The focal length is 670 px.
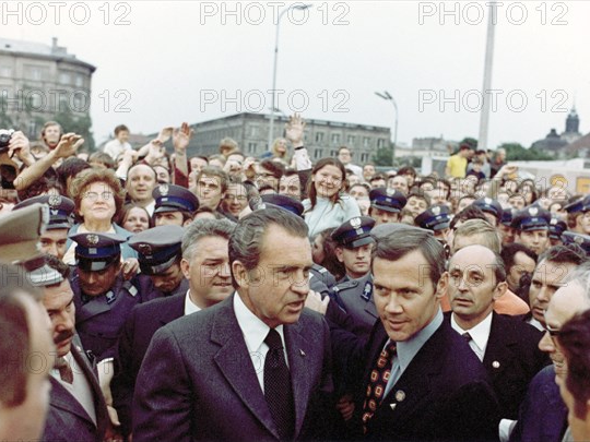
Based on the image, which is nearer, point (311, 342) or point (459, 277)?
point (311, 342)

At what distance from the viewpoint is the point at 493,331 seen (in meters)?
3.46

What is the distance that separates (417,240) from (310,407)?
0.84m

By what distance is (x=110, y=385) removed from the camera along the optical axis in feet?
11.2

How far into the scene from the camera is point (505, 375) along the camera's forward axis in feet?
10.6

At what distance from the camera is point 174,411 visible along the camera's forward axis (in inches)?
99.7

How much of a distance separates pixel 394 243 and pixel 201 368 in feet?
3.18

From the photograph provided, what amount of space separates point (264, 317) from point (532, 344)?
4.86 feet

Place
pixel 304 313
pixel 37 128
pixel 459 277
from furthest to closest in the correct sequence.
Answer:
pixel 37 128
pixel 459 277
pixel 304 313

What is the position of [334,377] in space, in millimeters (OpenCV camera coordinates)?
(187, 732, 3120)

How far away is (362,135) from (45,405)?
67.9 ft

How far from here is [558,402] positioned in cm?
244

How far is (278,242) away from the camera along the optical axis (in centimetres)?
278

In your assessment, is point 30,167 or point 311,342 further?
point 30,167

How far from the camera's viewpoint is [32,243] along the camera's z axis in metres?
1.62

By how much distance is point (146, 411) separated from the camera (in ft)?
8.39

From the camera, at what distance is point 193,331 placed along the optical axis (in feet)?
8.74

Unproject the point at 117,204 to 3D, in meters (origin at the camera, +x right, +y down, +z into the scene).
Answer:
(-1.31, -0.12, 4.96)

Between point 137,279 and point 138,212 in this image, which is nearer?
point 137,279

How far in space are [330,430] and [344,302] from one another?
114cm

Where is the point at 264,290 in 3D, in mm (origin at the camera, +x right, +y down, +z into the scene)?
(-121, 282, 2692)

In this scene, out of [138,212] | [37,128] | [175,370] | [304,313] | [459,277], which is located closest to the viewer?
[175,370]

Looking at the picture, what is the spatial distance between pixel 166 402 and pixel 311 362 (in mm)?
630
